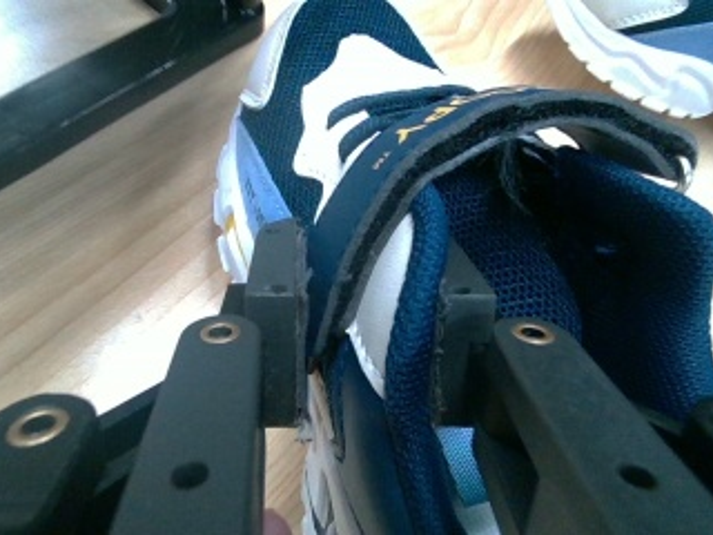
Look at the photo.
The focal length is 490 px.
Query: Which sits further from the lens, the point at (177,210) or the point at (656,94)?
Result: The point at (656,94) is further.
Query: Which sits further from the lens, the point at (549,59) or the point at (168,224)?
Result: The point at (549,59) is further.
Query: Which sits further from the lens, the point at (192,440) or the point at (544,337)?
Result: The point at (544,337) is further.
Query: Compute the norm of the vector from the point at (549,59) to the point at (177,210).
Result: Just about 23.7 cm.
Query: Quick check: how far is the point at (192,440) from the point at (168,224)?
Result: approx 14.8 cm
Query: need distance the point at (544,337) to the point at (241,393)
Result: That's roughly 4.6 cm.
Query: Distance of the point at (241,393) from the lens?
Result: It's roughly 6.2 cm from the lens.
